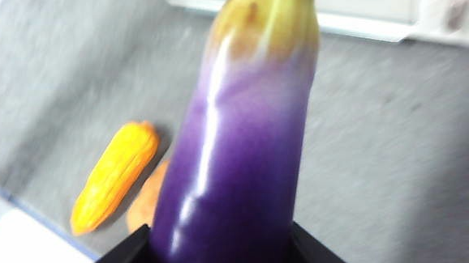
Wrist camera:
**Question:** Would a leftward swipe starting at the eggplant, as seen by the camera, head toward the corn cob?
**Answer:** Yes

**Question:** Going by the picture, should the potato be shifted right or left to make it less off-centre?
**Answer:** Right

**Question:** Should the operator aim the camera further right or left to frame the potato in the middle?
**Answer:** Left

**Question:** Sweeping the corn cob away from the eggplant means moving it which way in the image, right or left?
**Answer:** Left

**Question:** If this were one lens of a stereo pair, which would show the smaller disparity between left and right images: the potato or the eggplant?
**Answer:** The potato

